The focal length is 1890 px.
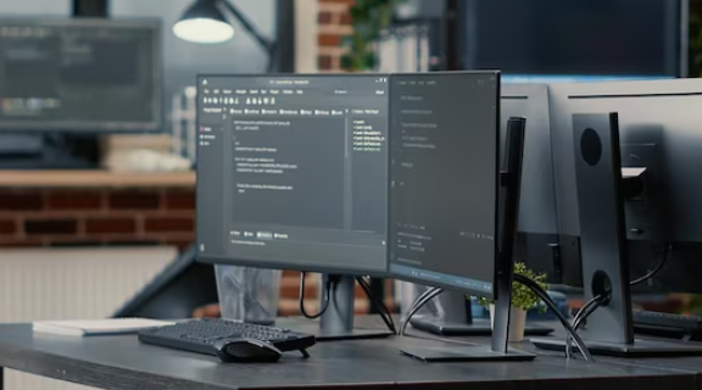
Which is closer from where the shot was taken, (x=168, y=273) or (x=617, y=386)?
(x=617, y=386)

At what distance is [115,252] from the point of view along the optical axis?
617 cm

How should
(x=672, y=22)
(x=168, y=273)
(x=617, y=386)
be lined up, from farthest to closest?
(x=672, y=22) > (x=168, y=273) > (x=617, y=386)

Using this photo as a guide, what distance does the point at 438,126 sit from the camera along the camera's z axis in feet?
9.95

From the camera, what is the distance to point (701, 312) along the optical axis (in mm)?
5664

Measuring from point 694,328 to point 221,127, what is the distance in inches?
37.1

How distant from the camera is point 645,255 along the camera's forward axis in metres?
3.24

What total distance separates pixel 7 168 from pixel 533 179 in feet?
9.24

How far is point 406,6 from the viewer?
237 inches

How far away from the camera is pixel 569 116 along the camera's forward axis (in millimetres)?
3194

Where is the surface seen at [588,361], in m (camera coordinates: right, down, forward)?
(0.37, 0.26, 2.94)

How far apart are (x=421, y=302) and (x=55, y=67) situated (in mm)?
2929

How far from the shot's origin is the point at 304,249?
3.36 meters

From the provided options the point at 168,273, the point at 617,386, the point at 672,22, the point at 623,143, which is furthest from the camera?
the point at 672,22

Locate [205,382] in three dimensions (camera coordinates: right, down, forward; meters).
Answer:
(-0.20, 0.26, 2.61)

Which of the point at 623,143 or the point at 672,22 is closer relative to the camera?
the point at 623,143

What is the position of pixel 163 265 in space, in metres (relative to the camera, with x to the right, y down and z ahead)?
(-0.61, 0.23, 6.19)

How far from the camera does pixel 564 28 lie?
554 centimetres

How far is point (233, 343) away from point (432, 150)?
0.45 metres

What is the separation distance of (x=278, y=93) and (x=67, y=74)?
2718mm

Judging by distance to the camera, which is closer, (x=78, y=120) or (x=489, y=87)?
(x=489, y=87)

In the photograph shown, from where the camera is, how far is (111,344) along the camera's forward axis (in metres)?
3.24

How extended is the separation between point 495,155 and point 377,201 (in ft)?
1.37
